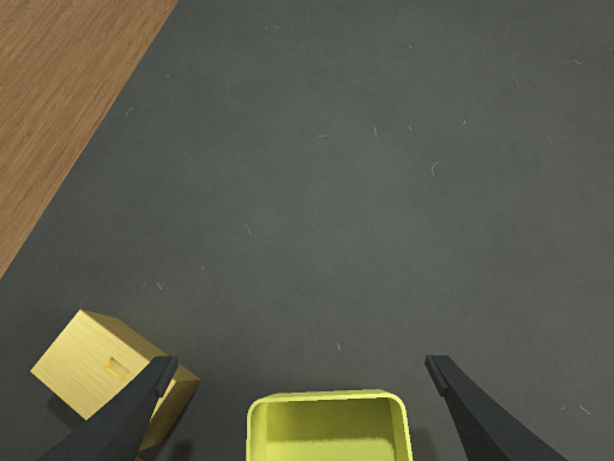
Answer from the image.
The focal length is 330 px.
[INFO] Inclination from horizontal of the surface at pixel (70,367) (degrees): 0°
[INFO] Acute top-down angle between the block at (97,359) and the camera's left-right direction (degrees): 31°
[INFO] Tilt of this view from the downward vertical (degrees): 24°
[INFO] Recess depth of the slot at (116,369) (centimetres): 0.3 cm
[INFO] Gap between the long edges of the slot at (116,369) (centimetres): 0.6 cm
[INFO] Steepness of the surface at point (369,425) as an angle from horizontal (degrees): 0°
